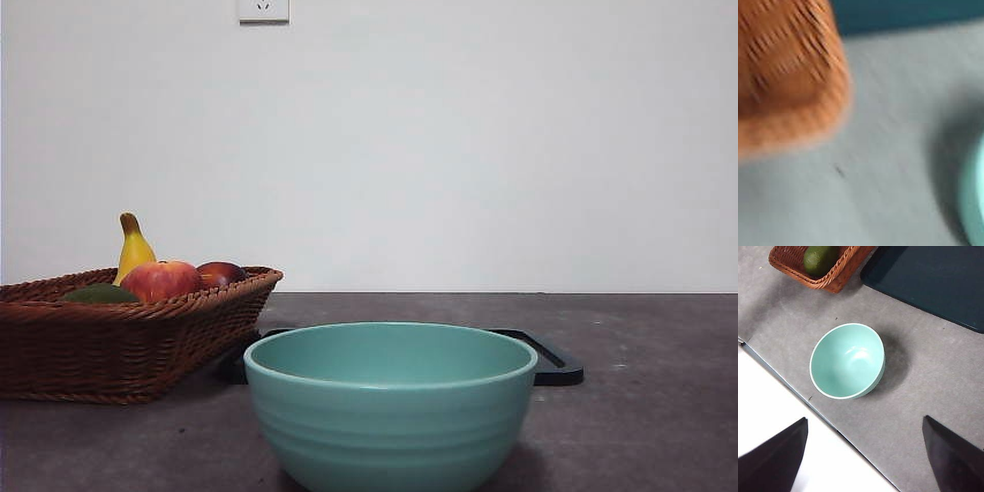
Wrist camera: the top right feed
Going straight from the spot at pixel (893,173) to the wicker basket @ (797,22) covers 4.7 inches.
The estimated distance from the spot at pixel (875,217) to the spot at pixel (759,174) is 3.1 inches.
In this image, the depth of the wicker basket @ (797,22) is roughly 12.4 inches.
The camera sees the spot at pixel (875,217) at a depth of 13.9 inches.
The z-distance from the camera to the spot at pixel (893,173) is 14.5 inches.
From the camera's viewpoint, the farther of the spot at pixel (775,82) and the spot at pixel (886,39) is the spot at pixel (886,39).
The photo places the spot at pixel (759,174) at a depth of 13.1 inches.
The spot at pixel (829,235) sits 13.3 inches from the camera.
